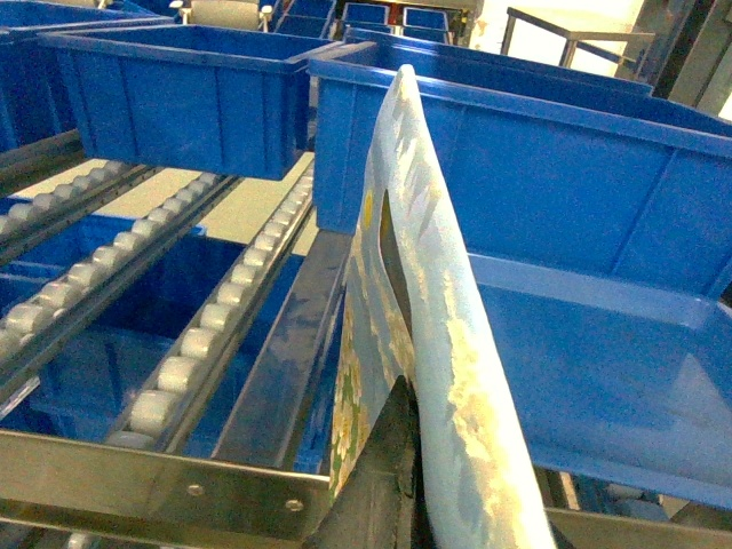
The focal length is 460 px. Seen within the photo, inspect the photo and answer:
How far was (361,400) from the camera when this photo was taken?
0.487 feet

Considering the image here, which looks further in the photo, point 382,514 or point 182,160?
point 182,160

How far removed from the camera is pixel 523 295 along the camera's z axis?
454 millimetres

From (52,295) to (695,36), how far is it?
1039 millimetres

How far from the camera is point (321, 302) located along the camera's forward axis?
1.270 ft

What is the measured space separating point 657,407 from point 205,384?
1.126 ft

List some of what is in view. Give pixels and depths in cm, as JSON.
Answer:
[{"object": "blue lid", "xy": [595, 378], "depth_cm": 37.1}]

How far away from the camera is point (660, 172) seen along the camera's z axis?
397 mm

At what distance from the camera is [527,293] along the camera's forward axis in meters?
0.455

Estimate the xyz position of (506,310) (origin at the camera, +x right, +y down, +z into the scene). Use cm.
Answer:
(12.2, 2.7, 43.2)

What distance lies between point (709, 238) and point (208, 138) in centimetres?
60.5

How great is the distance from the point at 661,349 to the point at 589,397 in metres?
0.118

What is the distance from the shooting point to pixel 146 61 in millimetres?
589

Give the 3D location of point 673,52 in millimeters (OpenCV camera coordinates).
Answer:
(514, -398, 794)

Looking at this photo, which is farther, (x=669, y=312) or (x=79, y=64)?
(x=79, y=64)

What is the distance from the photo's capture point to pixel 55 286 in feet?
1.333

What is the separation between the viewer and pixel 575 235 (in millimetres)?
437

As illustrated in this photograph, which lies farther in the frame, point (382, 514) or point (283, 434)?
point (283, 434)
